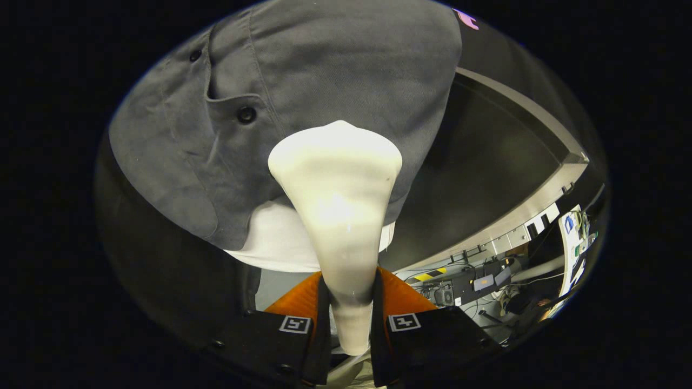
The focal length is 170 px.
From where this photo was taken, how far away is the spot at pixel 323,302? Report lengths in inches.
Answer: 3.4 in.
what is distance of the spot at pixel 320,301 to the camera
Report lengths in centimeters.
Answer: 8.8 cm.
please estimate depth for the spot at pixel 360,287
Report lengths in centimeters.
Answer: 10.4 cm.
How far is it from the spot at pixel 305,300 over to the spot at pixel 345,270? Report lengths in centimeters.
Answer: 3.6 cm.
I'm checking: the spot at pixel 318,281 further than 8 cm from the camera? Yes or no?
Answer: Yes.
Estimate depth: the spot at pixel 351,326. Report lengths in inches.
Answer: 4.0 in.
